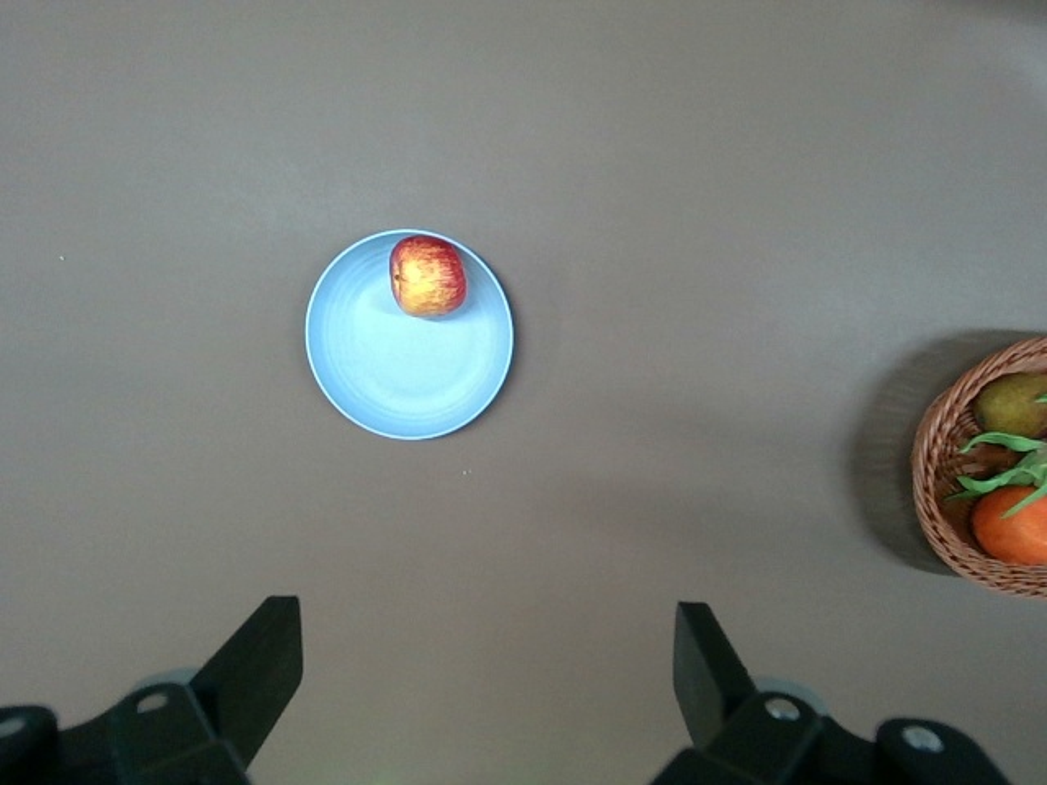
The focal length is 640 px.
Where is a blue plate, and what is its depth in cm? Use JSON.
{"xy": [409, 376], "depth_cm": 62.7}
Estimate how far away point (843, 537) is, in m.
0.643
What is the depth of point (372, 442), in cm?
64.5
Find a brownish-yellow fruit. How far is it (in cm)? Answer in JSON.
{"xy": [1008, 408], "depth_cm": 56.2}
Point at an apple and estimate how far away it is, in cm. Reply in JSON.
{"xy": [427, 273], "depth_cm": 55.1}
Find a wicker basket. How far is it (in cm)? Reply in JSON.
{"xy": [946, 429], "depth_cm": 55.7}
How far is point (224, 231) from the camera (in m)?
0.619
